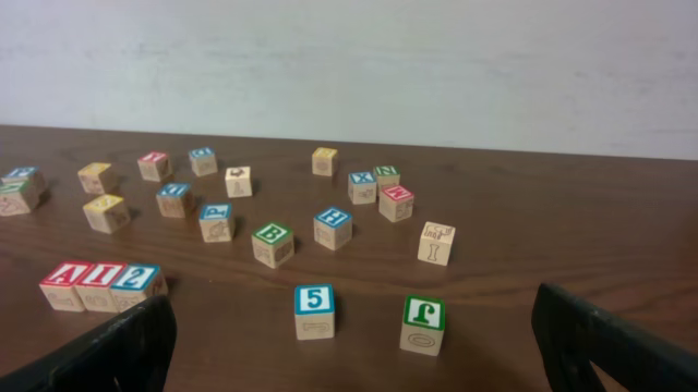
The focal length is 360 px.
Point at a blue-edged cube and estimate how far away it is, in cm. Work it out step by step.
Position in the image: (216, 222)
Endpoints: (217, 204), (217, 241)
Apparent span = 241 - 204 = 37 px
True span ≈ 4.0 cm
Depth = focal length × true span / apparent span = 360 × 4.0 / 37 = 38.9 cm
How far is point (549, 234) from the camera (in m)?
0.399
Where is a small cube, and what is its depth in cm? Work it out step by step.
Position in the image: (333, 219)
Endpoints: (333, 207), (333, 249)
Apparent span = 249 - 207 = 42 px
True span ≈ 4.5 cm
Depth = focal length × true span / apparent span = 360 × 4.5 / 42 = 38.6 cm
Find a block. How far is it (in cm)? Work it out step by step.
Position in the image: (313, 295)
Endpoints: (314, 285), (314, 339)
Apparent span = 339 - 285 = 54 px
True span ≈ 4.1 cm
Depth = focal length × true span / apparent span = 360 × 4.1 / 54 = 27.3 cm
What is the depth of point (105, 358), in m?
0.068
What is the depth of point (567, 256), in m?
0.368
